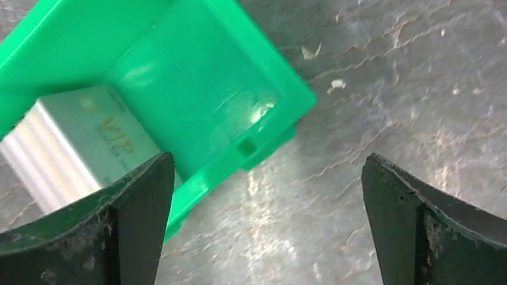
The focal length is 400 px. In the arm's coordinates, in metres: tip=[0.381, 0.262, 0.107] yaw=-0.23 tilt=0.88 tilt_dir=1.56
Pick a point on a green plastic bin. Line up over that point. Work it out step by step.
Green plastic bin: at (136, 17)
Going straight down, the gripper lands at: (305, 140)
Gap right in the image ≈ -0.097 m
Gap up in the image ≈ 0.074 m
Image right, in the arm's axes = (cos(yaw), sin(yaw)) = (cos(-0.23), sin(-0.23)) = (0.974, -0.228)
Image up, in the arm's axes = (-sin(yaw), cos(yaw)) = (0.228, 0.974)
Move = gap right × image right + gap up × image up = -0.097 × (0.974, -0.228) + 0.074 × (0.228, 0.974) = (-0.078, 0.094) m
Goal = tip + move = (0.381, 0.262) + (-0.078, 0.094) = (0.303, 0.356) m
Distance to move = √((-0.078)² + 0.094²) = 0.122 m
Lined up to begin with (within 0.02 m)? 0.122 ≥ 0.02, so no
